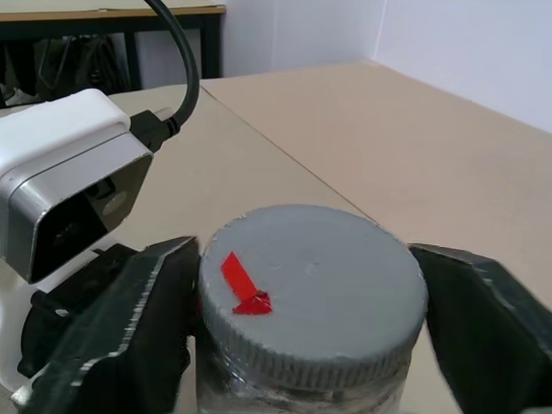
Between the spot at column 374, row 366 and the spot at column 293, row 236, the one that lies farther from the camera is the spot at column 293, row 236.
From where the picture was taken, the lid near column 313, row 295 is about 76mm away.
The distance between the lens and the spot at column 430, row 326 is 86mm.
The estimated depth of the spot at column 439, row 301 from the camera is 83mm.
The Euclidean distance from the spot at column 430, row 326 to the lid near column 313, row 295 measures 30mm.
The distance between the lens and the spot at column 510, row 284 is 70mm.
The spot at column 202, row 393 lies at roughly 87mm from the camera.
The z-distance from the camera to the spot at column 489, row 275 is 72mm.
